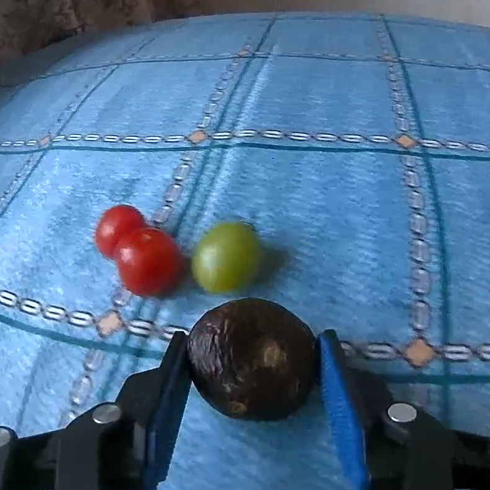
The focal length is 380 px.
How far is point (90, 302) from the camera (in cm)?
16.0
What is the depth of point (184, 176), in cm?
20.8
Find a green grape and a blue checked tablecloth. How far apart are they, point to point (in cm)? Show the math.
Green grape: at (227, 257), depth ≈ 14.3 cm
Blue checked tablecloth: at (444, 238), depth ≈ 16.0 cm
Offset across the image ≈ 9.7 cm
Depth offset = 16.0 - 14.3 = 1.7 cm
Distance = sqrt(offset across the image^2 + depth offset^2) = sqrt(9.7^2 + 1.7^2) = 9.8 cm
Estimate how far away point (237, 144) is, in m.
0.219
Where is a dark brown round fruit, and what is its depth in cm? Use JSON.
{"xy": [252, 368], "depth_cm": 10.4}
